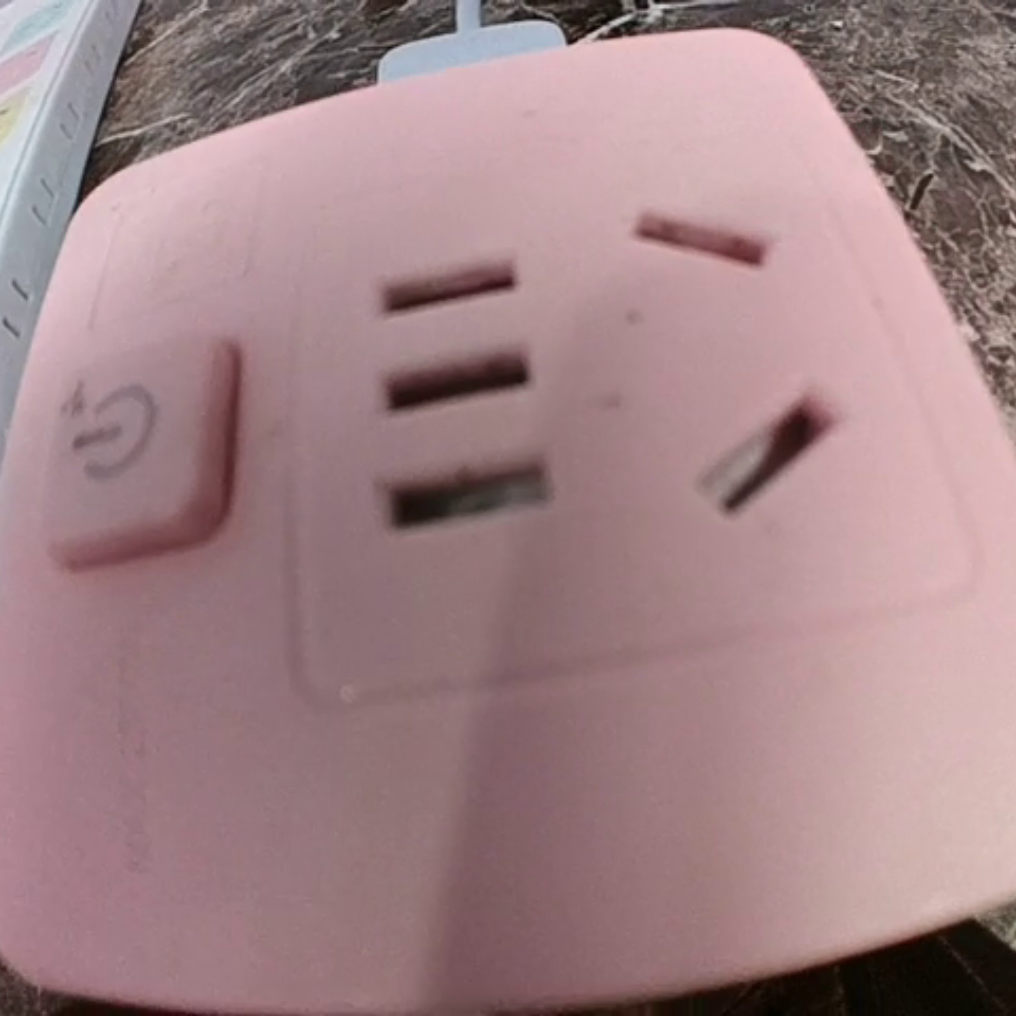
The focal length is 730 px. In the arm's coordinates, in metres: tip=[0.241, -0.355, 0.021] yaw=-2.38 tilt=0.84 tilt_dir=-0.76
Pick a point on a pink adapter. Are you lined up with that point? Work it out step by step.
Pink adapter: pixel (523, 602)
Spot straight below the gripper: (581, 896)
Gap right in the image ≈ 0.001 m
Gap up in the image ≈ 0.021 m
Image right, in the arm's axes = (cos(yaw), sin(yaw)) = (cos(-2.38), sin(-2.38)) = (-0.724, -0.690)
Image up, in the arm's axes = (-sin(yaw), cos(yaw)) = (0.690, -0.724)
Move = gap right · image right + gap up · image up = 0.001 · (-0.724, -0.690) + 0.021 · (0.690, -0.724) = (0.014, -0.016) m
Target = tip + move = (0.241, -0.355) + (0.014, -0.016) = (0.255, -0.371) m
Distance to move = √(0.014² + (-0.016)²) = 0.021 m
Lined up (within 0.02 m)? 0.021 ≥ 0.02, so no
